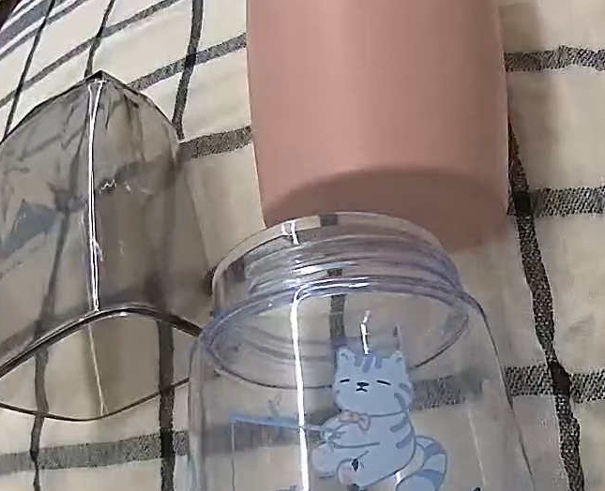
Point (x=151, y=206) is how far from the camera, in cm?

16 centimetres

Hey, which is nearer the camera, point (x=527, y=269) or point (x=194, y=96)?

Point (x=527, y=269)

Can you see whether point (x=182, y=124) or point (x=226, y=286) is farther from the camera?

Point (x=182, y=124)

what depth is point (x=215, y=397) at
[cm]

10 centimetres

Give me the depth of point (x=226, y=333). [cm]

10 centimetres

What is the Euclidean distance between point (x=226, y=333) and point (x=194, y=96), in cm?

15 centimetres

